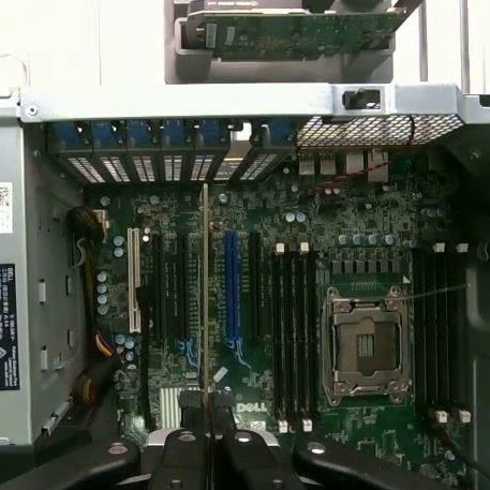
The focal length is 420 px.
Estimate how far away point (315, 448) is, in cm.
9.6
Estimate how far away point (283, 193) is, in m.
0.364
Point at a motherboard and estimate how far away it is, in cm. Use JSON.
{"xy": [324, 321], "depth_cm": 36.3}
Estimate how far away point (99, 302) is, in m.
0.355
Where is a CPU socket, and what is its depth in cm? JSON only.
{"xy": [365, 332], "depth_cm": 36.3}
